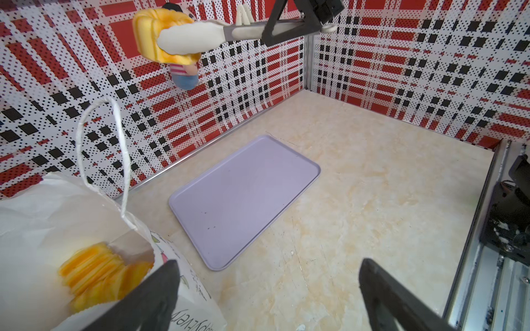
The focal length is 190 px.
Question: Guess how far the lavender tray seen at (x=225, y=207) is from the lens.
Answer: 48.9 cm.

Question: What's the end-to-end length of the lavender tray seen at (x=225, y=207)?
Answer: 38.1 cm.

